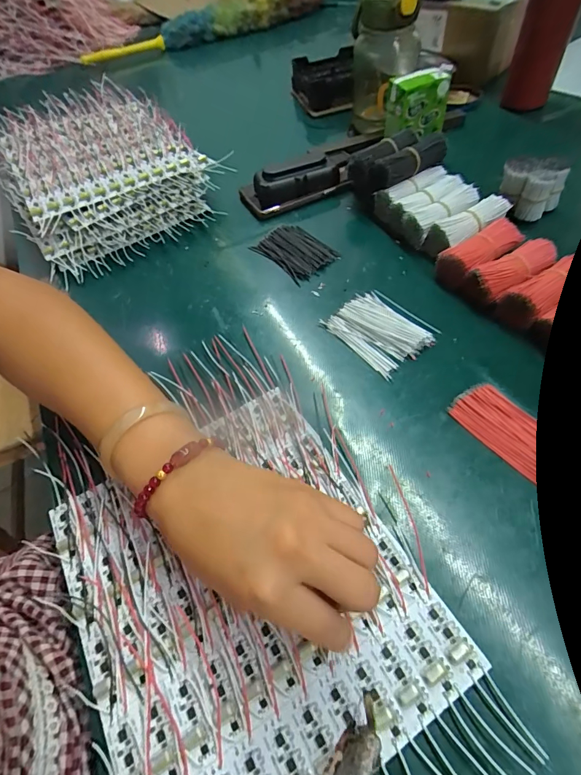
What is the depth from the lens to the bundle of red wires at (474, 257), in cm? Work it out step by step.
Opposite edges: (436, 280), (514, 225)
Real size parallel to the image plane ≈ 9.7 cm
Apparent size = sqrt((514 - 436)^2 + (280 - 225)^2) = 95 px
Focal length ≈ 390 px
Distance from the camera = focal length * real size / apparent size = 390 * 9.7 / 95 = 39.8 cm
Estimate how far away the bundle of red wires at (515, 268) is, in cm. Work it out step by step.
Opposite edges: (464, 297), (552, 242)
Real size parallel to the image plane ≈ 9.7 cm
Apparent size = sqrt((552 - 464)^2 + (297 - 242)^2) = 104 px
Distance from the camera = focal length * real size / apparent size = 390 * 9.7 / 104 = 36.4 cm
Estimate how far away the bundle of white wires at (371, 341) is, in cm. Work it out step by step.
Opposite edges: (345, 302), (414, 359)
Real size parallel to the image plane ≈ 8.4 cm
Apparent size = sqrt((414 - 345)^2 + (359 - 302)^2) = 89 px
Distance from the camera = focal length * real size / apparent size = 390 * 8.4 / 89 = 36.8 cm
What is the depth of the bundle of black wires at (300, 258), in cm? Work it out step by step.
Opposite edges: (251, 247), (339, 256)
Real size parallel to the image plane ≈ 10.2 cm
Apparent size = sqrt((339 - 251)^2 + (256 - 247)^2) = 88 px
Distance from the camera = focal length * real size / apparent size = 390 * 10.2 / 88 = 45.2 cm
